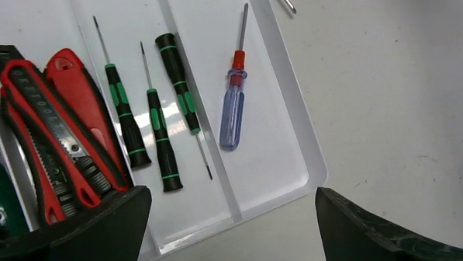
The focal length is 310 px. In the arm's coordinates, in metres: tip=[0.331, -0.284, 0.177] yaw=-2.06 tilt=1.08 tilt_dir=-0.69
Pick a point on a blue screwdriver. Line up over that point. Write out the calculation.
Blue screwdriver: pixel (235, 96)
Where the gripper would land: (180, 200)
Error right in the image: about 0.049 m
Error up in the image: about 0.105 m
Image right, in the arm's axes = (cos(yaw), sin(yaw)) = (cos(-2.06), sin(-2.06)) = (-0.470, -0.883)
Image up, in the arm's axes = (-sin(yaw), cos(yaw)) = (0.883, -0.470)
Move = error right * image right + error up * image up = 0.049 * (-0.470, -0.883) + 0.105 * (0.883, -0.470) = (0.070, -0.093) m
New position = tip + move = (0.331, -0.284) + (0.070, -0.093) = (0.401, -0.377) m
Distance to move = sqrt(0.070^2 + (-0.093)^2) = 0.116 m
Lined up already (within 0.02 m)? 0.116 >= 0.02, so no
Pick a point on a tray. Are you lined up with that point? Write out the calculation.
Tray: pixel (276, 166)
Where the gripper would land: (180, 200)
Error right in the image: about 0.103 m
Error up in the image: about 0.038 m
Image right, in the arm's axes = (cos(yaw), sin(yaw)) = (cos(-2.06), sin(-2.06)) = (-0.470, -0.883)
Image up, in the arm's axes = (-sin(yaw), cos(yaw)) = (0.883, -0.470)
Move = error right * image right + error up * image up = 0.103 * (-0.470, -0.883) + 0.038 * (0.883, -0.470) = (-0.015, -0.109) m
New position = tip + move = (0.331, -0.284) + (-0.015, -0.109) = (0.316, -0.393) m
Distance to move = sqrt((-0.015)^2 + (-0.109)^2) = 0.110 m
Lined up (within 0.02 m)? 0.110 >= 0.02, so no
